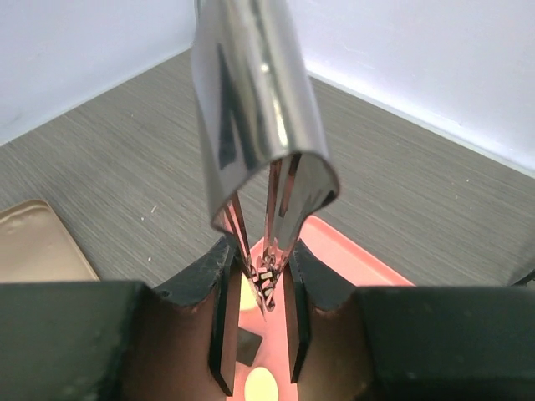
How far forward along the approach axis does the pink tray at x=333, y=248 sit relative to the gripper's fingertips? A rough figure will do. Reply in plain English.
Around 11cm to go.
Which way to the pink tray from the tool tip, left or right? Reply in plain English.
The answer is right.
